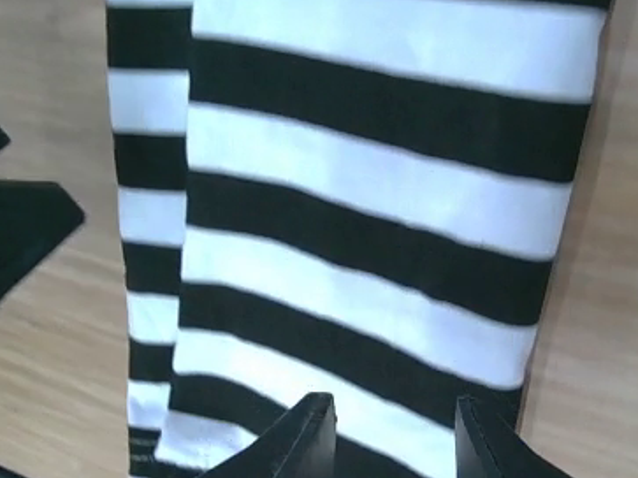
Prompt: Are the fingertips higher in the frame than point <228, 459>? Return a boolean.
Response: True

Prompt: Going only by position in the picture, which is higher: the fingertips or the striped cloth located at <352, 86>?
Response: The striped cloth located at <352, 86>

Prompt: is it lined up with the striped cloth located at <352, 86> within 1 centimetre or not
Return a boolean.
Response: False

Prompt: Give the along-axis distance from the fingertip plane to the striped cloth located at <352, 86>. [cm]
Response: 8.5

